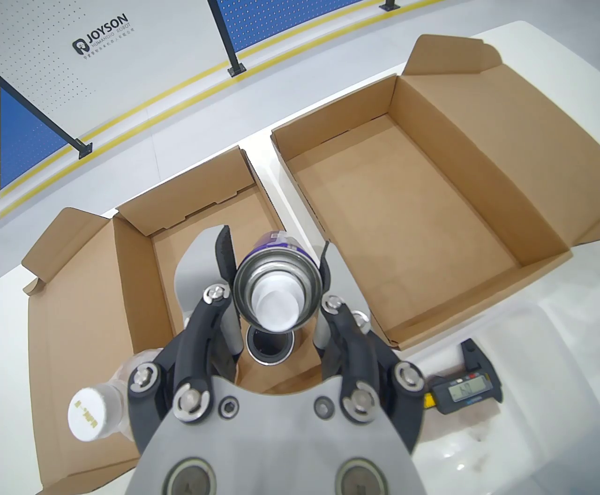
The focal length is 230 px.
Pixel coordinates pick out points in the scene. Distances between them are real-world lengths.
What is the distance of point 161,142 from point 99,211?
26.91 inches

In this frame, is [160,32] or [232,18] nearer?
[160,32]

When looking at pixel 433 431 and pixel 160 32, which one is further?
pixel 160 32

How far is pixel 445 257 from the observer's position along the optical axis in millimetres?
285

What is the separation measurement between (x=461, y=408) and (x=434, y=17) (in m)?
2.885

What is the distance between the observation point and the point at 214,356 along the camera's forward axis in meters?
0.080

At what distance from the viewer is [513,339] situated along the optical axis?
9.52 inches

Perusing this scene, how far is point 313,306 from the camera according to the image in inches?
4.35

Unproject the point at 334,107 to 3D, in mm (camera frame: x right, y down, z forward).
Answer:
(76, -213, 326)

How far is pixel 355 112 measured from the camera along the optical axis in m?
0.349

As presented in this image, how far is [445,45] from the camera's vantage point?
31.1 cm

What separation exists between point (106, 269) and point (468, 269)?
0.480 meters

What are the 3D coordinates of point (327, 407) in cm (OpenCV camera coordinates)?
(1.2, 4.3, 6.1)

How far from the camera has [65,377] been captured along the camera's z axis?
0.298 meters

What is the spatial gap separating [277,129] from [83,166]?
2.269 metres

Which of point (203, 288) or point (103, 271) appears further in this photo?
point (103, 271)

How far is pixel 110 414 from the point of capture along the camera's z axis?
0.395ft
